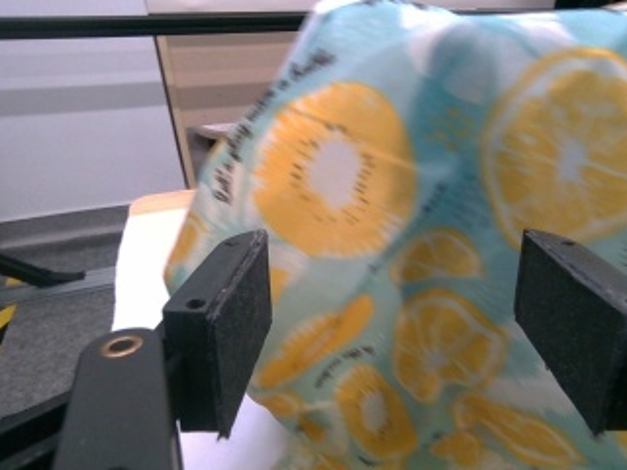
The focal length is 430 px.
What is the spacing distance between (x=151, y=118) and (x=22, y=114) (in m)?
0.336

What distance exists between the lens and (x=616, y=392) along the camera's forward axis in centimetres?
6.7

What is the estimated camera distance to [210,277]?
0.081 m

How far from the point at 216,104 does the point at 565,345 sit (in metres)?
1.512

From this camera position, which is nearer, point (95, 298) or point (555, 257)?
point (555, 257)

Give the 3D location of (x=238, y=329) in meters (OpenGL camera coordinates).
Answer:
(-0.014, -0.018, -0.081)

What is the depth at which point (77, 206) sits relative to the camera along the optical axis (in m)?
1.480

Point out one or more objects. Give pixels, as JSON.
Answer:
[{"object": "cloth", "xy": [445, 196]}]

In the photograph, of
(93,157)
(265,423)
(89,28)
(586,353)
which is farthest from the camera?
(93,157)

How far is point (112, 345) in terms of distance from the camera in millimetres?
67

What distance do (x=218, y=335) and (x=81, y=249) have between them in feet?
5.065

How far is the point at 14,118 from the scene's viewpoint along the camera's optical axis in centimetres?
127.9

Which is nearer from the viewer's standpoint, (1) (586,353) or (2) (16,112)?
(1) (586,353)

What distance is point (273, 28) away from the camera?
1068 mm

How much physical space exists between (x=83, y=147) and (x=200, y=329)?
150.4cm

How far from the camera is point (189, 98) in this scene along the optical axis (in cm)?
142.6

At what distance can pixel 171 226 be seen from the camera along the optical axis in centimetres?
48.5

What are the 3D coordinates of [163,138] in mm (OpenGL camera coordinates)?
(-486, 318, -1439)
